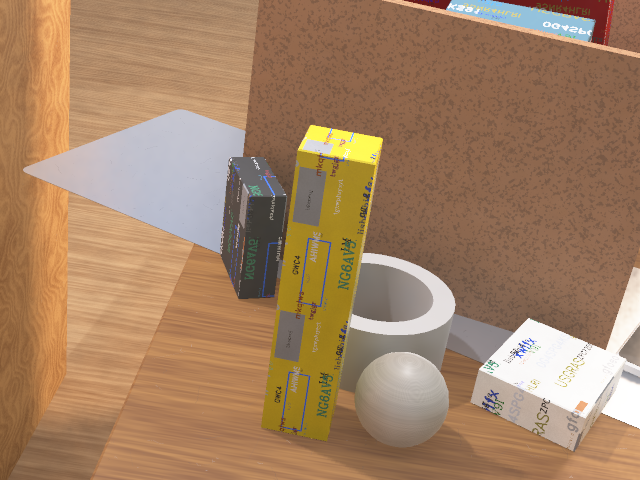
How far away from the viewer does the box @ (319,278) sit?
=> 518 mm
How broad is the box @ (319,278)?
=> 42 mm
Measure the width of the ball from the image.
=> 55 mm
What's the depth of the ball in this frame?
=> 540 mm
